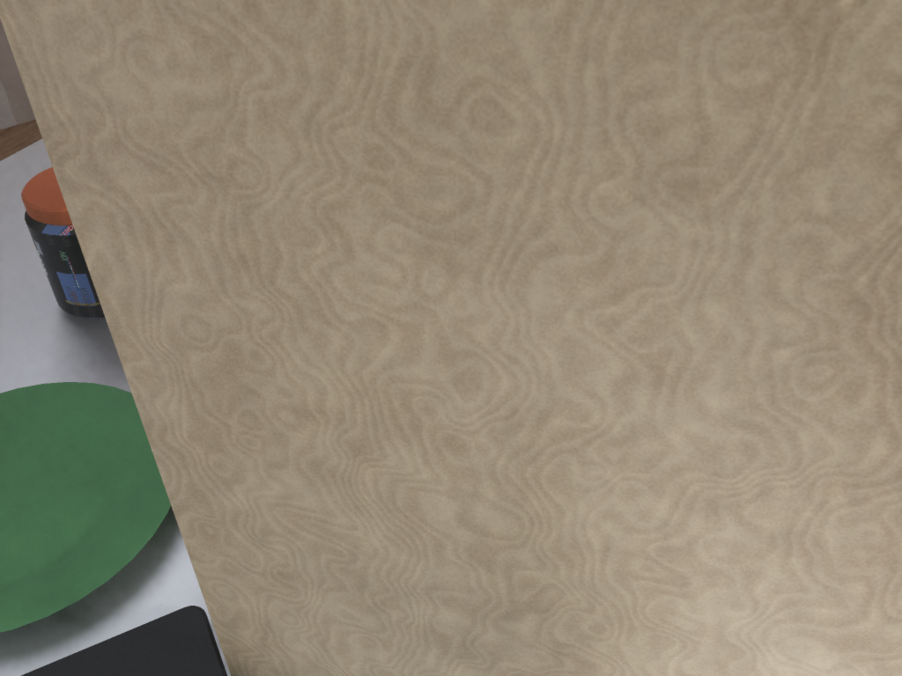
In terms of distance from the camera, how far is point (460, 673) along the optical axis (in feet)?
1.272

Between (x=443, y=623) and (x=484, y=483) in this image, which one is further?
(x=443, y=623)

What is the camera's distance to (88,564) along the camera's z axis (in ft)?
1.652

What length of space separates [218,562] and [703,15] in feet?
1.018

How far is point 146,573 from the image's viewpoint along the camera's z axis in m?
0.512

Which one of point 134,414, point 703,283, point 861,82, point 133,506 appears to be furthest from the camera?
point 134,414

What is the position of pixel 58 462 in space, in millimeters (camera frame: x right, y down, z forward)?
(-262, 83, 575)

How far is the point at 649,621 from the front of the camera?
321mm

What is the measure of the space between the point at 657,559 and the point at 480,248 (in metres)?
0.134

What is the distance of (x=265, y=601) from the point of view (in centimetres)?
39.8

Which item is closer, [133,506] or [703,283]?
[703,283]

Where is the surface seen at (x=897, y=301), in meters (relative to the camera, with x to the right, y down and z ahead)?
(0.109, -0.009, 0.209)

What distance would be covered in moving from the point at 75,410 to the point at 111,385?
41mm

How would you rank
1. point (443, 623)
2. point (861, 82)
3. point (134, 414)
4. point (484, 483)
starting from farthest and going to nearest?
1. point (134, 414)
2. point (443, 623)
3. point (484, 483)
4. point (861, 82)

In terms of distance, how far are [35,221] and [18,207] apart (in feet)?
0.713

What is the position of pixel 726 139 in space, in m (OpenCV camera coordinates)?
(0.063, -0.045, 0.196)

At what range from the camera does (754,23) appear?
17.9 cm

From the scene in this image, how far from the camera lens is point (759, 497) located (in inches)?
10.40

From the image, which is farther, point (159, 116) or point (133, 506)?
point (133, 506)

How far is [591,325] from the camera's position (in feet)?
0.791

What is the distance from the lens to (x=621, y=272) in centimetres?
22.7

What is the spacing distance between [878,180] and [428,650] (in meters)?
0.279

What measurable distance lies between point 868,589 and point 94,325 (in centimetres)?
59.8
